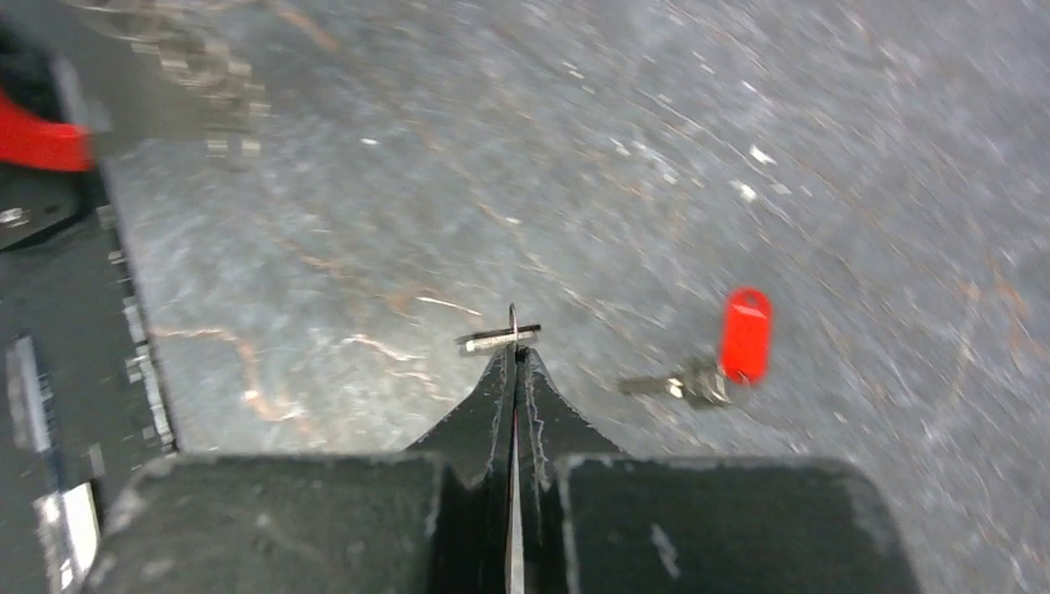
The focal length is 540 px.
How long is the small red tag at x=749, y=312 from one end to the other? -> Looks like 1.9 inches.
teleop here, will the small red tag at x=749, y=312 fit between the pads at 0.37 inches open? -> no
what depth is the small red tag at x=749, y=312 at -> 10.4 inches.
